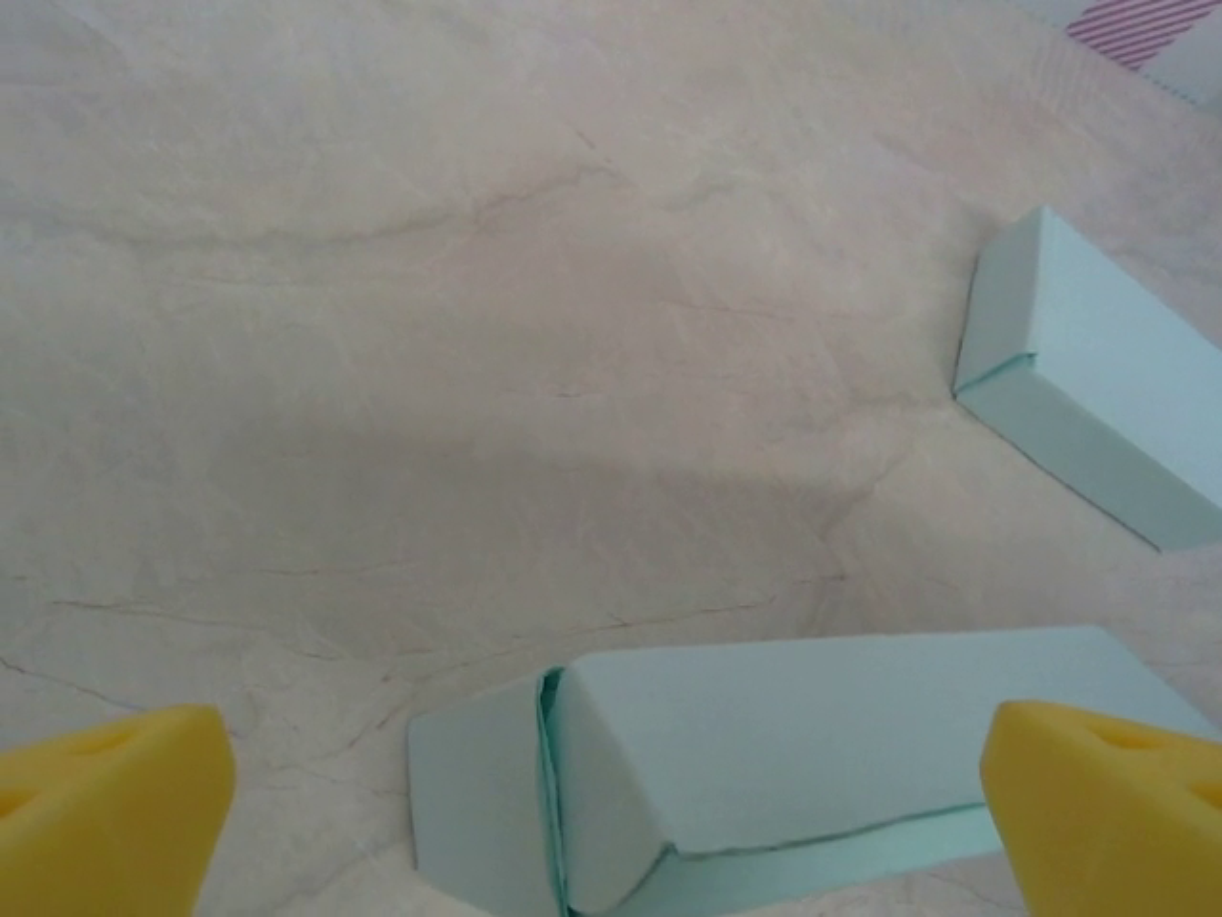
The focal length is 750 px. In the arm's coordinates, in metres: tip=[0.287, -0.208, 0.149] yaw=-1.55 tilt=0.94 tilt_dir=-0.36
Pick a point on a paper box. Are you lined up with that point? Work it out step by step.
Paper box: pixel (1079, 367)
Where the gripper would land if it went straight down: (385, 762)
Gap right in the image ≈ 0.274 m
Gap up in the image ≈ 0.159 m
Image right, in the arm's axes = (cos(yaw), sin(yaw)) = (cos(-1.55), sin(-1.55)) = (0.021, -1.000)
Image up, in the arm's axes = (-sin(yaw), cos(yaw)) = (1.000, 0.021)
Move = gap right * image right + gap up * image up = 0.274 * (0.021, -1.000) + 0.159 * (1.000, 0.021) = (0.165, -0.271) m
Target = tip + move = (0.287, -0.208) + (0.165, -0.271) = (0.452, -0.479) m
Distance to move = sqrt(0.165^2 + (-0.271)^2) = 0.317 m
Lined up (within 0.02 m)? 0.317 >= 0.02, so no
